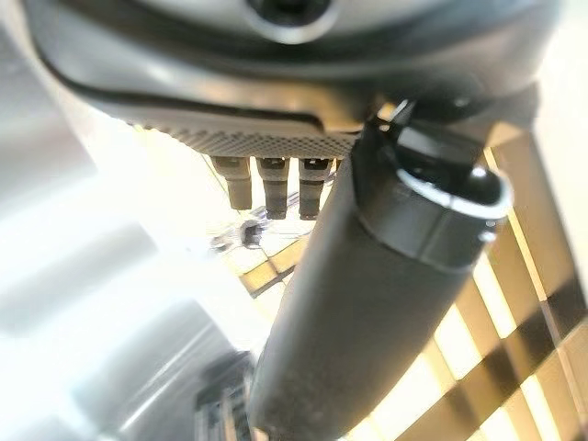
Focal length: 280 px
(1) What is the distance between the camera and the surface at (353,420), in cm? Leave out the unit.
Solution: 8.2
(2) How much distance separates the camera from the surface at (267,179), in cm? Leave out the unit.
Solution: 14.2
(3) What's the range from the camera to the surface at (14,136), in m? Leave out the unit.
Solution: 0.257
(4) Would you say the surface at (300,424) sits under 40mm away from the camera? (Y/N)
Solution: N
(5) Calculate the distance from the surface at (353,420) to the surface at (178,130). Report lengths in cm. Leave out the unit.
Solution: 9.2
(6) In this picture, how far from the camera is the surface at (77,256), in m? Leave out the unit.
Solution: 0.285
